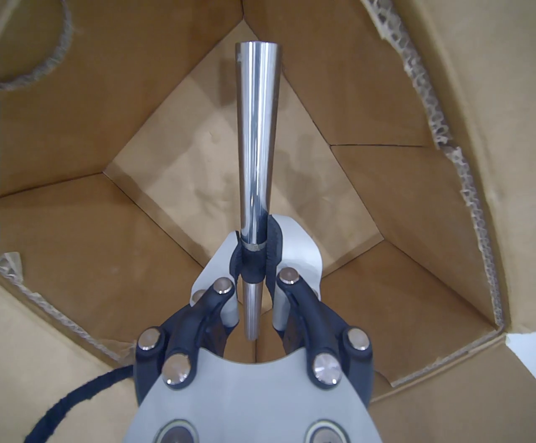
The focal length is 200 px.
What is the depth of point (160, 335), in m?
0.070
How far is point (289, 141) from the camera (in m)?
0.215
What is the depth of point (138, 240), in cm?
20.9
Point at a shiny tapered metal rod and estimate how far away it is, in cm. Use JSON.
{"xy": [254, 159], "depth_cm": 9.2}
